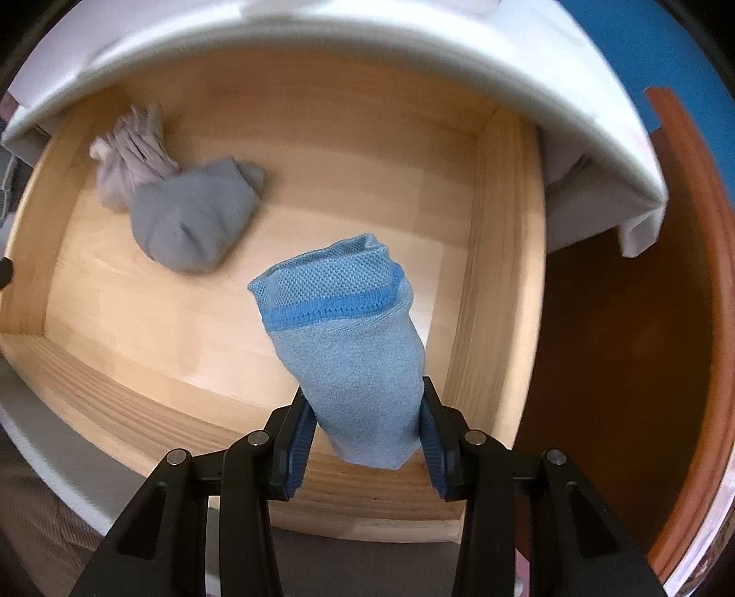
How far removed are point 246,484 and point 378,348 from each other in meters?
0.053

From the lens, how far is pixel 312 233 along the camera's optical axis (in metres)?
0.186

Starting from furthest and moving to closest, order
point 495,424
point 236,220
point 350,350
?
point 236,220 > point 495,424 > point 350,350

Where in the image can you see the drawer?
(501, 276)

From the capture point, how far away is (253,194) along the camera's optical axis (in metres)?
0.161

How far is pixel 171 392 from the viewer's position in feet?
0.554

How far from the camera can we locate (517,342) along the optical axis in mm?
117

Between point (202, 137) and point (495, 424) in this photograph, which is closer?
point (495, 424)

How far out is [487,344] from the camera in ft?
0.463

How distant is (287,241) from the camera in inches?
7.27

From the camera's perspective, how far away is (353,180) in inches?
7.52

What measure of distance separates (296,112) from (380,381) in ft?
0.745

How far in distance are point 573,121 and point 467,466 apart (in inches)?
4.87

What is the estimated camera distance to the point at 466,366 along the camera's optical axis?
159mm

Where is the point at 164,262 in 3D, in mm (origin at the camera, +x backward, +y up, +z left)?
(-150, 32, 131)

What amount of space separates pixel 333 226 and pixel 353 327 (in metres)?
0.130

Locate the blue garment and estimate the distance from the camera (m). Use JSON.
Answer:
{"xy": [349, 349], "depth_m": 0.080}

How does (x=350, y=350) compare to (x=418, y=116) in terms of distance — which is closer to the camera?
(x=350, y=350)

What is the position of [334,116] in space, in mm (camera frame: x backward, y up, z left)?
(-194, 162, 26)
